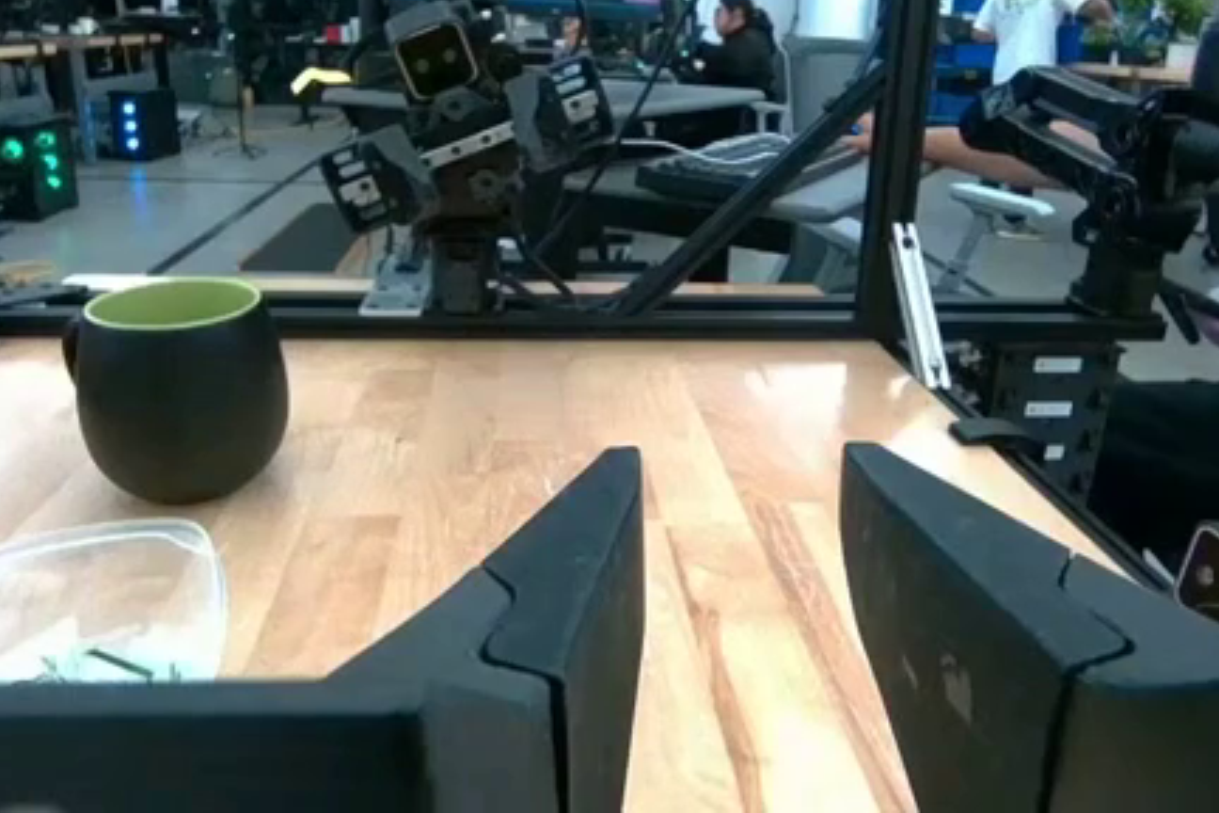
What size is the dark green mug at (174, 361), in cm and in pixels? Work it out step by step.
Physical span ≈ 11.9 cm
Edges: (156, 284), (207, 498)
Span in pixels = √((207 − 156)² + (498 − 284)²) = 220 px
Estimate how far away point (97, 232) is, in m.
3.769
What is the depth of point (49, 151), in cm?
409.3
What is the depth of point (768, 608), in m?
0.426
